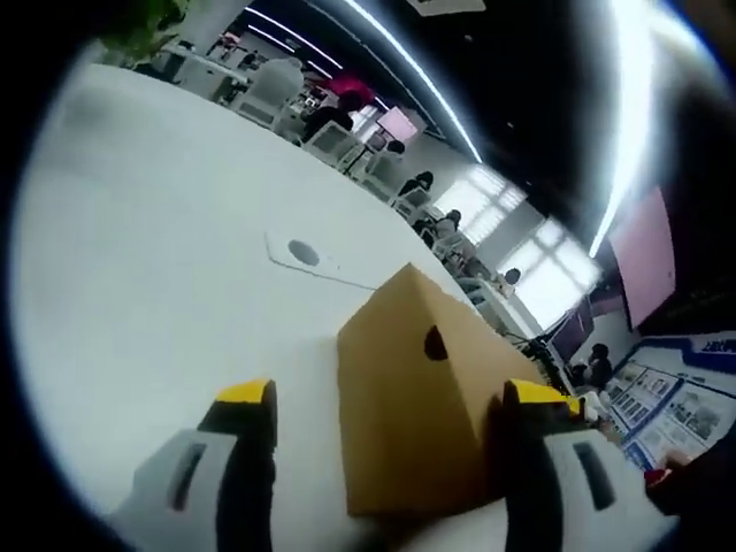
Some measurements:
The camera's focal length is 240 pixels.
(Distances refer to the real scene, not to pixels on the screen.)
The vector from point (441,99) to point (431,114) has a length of 4 ft.
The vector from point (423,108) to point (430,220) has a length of 9 ft.
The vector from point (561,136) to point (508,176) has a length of 8 ft.
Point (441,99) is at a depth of 11 ft.
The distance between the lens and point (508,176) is 15 ft.
